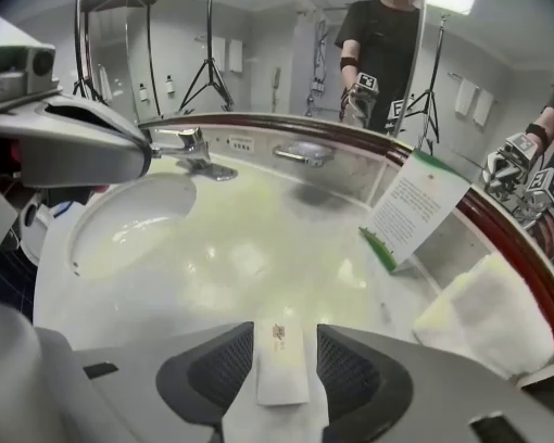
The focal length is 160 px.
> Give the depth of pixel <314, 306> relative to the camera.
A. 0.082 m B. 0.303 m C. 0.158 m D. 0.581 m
C. 0.158 m
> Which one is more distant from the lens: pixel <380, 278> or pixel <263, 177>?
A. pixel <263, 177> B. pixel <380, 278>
A. pixel <263, 177>
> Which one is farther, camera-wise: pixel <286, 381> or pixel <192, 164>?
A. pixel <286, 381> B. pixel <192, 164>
B. pixel <192, 164>
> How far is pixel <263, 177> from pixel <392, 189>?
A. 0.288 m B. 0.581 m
A. 0.288 m
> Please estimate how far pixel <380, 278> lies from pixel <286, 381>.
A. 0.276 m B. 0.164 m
B. 0.164 m
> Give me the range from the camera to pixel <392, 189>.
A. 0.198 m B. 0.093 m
A. 0.198 m
